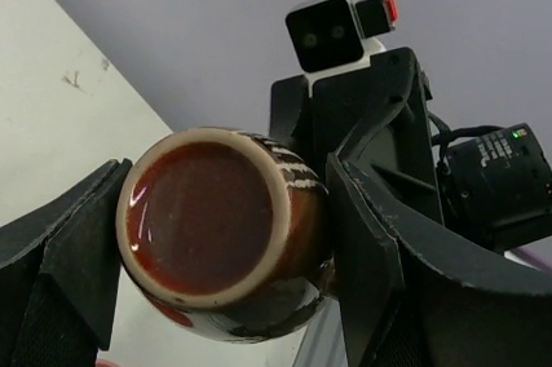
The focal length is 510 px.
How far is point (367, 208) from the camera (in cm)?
11.3
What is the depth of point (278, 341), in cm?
60.3
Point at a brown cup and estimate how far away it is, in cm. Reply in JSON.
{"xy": [222, 217], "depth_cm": 11.3}
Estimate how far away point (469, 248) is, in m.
0.096
